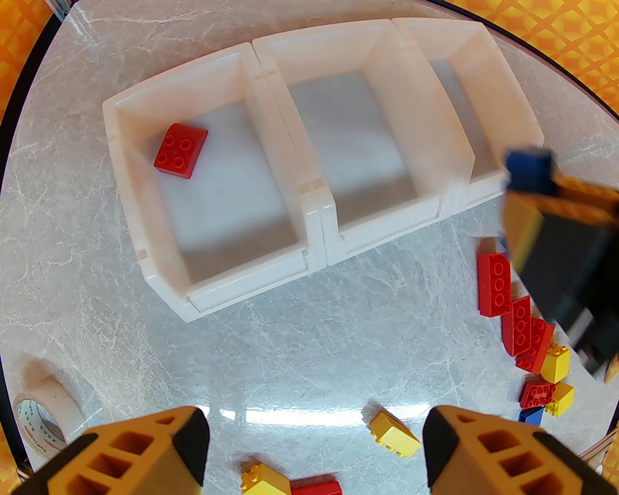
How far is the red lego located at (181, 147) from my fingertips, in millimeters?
230 millimeters

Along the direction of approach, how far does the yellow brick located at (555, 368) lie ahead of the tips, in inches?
4.9 inches

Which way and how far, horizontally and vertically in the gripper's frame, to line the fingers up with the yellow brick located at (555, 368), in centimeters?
32.2 centimeters to the right; 17.4 centimeters down

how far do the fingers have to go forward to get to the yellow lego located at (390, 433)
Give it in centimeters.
9.5 centimeters

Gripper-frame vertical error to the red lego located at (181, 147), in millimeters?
54 millimeters up

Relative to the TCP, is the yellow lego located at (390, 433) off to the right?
yes

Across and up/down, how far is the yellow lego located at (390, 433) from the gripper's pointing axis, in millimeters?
85 millimeters to the right; 181 millimeters down

